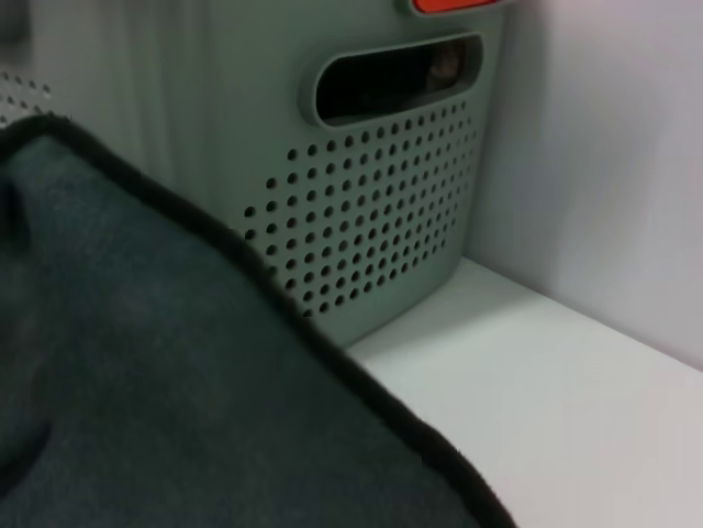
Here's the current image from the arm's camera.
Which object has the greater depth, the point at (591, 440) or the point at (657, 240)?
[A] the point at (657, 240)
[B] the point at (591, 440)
[A]
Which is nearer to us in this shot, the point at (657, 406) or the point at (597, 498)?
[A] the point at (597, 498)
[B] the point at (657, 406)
[A]
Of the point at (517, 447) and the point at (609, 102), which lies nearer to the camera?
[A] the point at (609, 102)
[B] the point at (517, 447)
[B]
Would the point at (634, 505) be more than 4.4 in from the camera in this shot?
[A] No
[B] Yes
[B]
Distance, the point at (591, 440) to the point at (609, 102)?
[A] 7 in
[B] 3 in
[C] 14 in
[A]
